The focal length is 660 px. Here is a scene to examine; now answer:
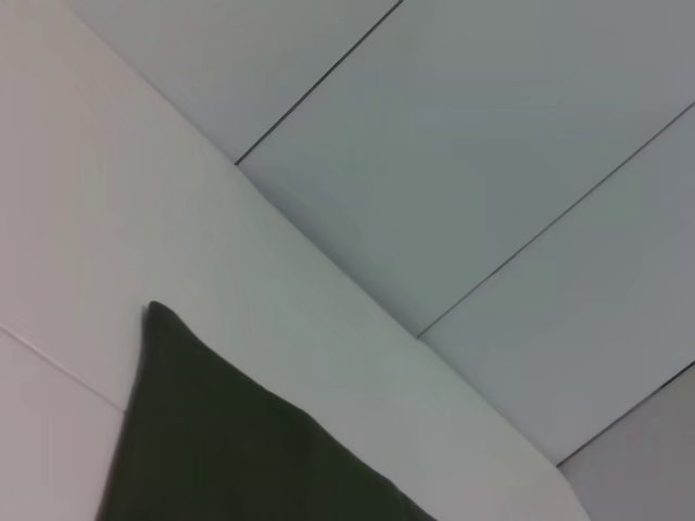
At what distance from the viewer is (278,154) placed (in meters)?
0.898

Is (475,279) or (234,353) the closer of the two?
(234,353)

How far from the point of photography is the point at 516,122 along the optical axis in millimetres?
920

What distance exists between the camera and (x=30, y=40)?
2.034 feet

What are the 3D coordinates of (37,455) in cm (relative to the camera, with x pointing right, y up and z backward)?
(-12.2, -7.7, -26.8)

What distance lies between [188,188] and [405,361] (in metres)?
0.375

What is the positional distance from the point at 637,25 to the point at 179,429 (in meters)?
0.822

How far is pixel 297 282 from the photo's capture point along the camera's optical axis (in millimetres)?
738

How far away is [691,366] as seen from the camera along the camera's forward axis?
3.724 feet

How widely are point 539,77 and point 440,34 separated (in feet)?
0.496

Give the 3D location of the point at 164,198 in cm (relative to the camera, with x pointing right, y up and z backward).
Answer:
(-15.9, 6.1, -60.1)

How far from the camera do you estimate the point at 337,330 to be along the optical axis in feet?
2.395

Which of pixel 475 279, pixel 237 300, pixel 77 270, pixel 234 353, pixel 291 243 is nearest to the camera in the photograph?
pixel 77 270

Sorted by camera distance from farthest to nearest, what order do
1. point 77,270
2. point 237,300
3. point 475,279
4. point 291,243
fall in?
point 475,279, point 291,243, point 237,300, point 77,270

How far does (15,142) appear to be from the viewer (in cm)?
45.1

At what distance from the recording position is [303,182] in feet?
3.014

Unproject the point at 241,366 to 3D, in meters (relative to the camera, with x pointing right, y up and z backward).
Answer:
(-0.071, -0.073, -0.475)

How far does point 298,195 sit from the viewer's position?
926 mm

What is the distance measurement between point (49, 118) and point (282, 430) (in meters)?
0.307

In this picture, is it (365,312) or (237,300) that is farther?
(365,312)

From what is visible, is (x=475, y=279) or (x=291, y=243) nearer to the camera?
(x=291, y=243)

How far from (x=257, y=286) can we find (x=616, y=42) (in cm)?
60.7

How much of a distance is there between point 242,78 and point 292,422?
1.724ft
